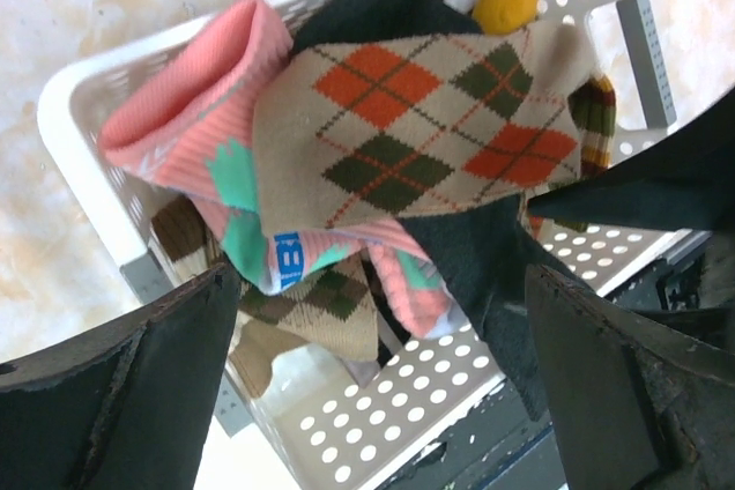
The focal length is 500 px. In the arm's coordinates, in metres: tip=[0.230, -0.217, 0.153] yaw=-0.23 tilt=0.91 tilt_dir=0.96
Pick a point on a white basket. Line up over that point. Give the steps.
White basket: pixel (67, 109)
Spot straight below the gripper: (298, 246)
Gap right in the picture ≈ -0.085 m
Gap up in the picture ≈ 0.051 m
Picture right, in the arm's axes = (cos(yaw), sin(yaw)) = (cos(-0.23), sin(-0.23)) = (0.974, -0.228)
Picture up, in the arm's axes = (-sin(yaw), cos(yaw)) = (0.228, 0.974)
Move = gap right × picture right + gap up × picture up = -0.085 × (0.974, -0.228) + 0.051 × (0.228, 0.974) = (-0.071, 0.069) m
New position = tip + move = (0.230, -0.217) + (-0.071, 0.069) = (0.159, -0.148) m
Length of the move = √((-0.071)² + 0.069²) = 0.099 m
Lined up before the move (within 0.02 m)? 0.099 ≥ 0.02, so no
